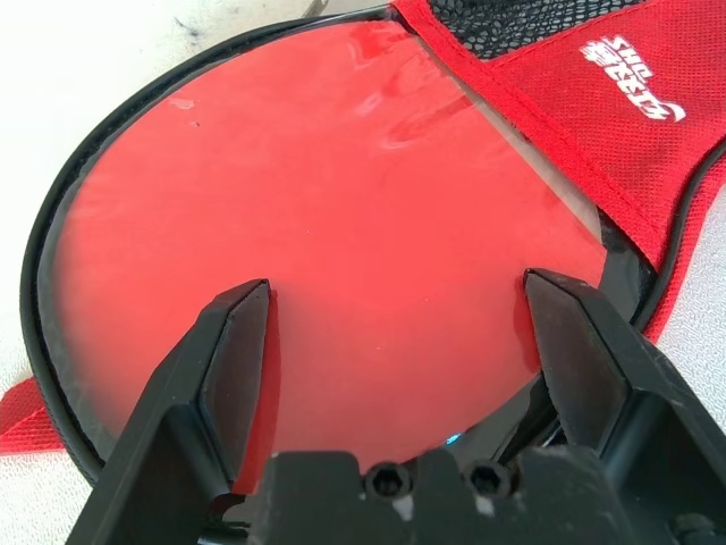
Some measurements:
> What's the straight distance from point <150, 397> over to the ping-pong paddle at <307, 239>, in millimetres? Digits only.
70
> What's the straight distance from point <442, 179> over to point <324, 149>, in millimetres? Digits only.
42
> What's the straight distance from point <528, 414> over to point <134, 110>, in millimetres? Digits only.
169
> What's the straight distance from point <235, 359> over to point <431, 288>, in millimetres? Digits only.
57
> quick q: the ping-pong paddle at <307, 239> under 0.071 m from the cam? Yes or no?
No
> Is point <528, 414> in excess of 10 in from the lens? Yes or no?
No
